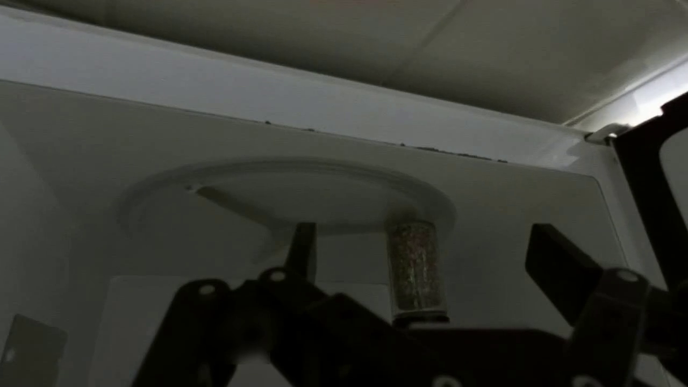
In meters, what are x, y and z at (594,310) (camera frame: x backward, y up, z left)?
(-0.094, -0.028, -0.058)

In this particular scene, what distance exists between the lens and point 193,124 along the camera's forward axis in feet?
0.648

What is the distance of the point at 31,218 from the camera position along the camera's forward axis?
0.749ft

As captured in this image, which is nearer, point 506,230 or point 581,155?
point 581,155

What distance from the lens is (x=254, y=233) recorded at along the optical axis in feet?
1.120

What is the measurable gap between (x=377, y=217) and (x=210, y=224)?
0.445 feet

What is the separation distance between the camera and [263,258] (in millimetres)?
411

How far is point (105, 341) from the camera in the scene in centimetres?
41.9

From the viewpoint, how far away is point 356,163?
24.0 centimetres

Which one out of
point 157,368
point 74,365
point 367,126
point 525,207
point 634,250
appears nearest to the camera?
point 157,368

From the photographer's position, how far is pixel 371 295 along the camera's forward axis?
53.1 cm

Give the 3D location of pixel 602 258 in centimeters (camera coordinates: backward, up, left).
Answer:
(-27.3, -4.4, -17.6)

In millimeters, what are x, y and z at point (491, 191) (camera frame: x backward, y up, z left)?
(-280, 2, -102)

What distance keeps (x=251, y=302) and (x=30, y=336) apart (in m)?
0.232

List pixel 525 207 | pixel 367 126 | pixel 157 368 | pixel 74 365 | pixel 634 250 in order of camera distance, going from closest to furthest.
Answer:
pixel 157 368 → pixel 367 126 → pixel 634 250 → pixel 525 207 → pixel 74 365

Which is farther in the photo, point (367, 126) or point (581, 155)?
point (581, 155)

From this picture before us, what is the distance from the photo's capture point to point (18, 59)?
169 millimetres

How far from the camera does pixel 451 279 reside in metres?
0.419

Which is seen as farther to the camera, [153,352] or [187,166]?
[187,166]

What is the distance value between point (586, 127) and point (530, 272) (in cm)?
19.4

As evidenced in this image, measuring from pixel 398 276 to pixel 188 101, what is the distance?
20.0 cm

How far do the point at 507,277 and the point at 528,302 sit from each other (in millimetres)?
29

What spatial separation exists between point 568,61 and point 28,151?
1.013 feet
